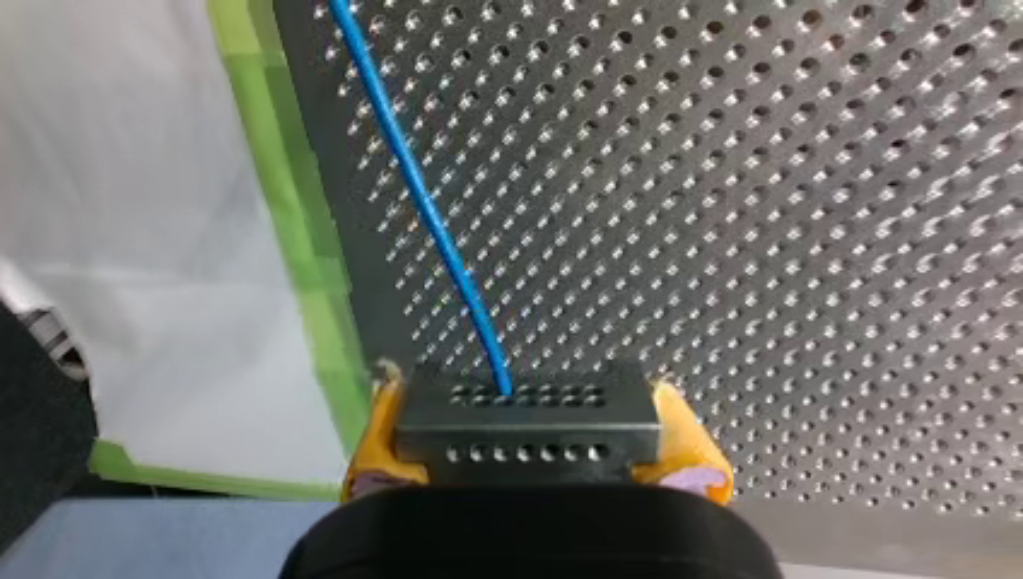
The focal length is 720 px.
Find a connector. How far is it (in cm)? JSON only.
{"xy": [527, 406], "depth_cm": 12.0}
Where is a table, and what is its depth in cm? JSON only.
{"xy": [782, 242], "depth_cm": 37.2}
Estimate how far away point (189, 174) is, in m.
0.461
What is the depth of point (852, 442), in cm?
43.2
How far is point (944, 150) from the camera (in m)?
0.329
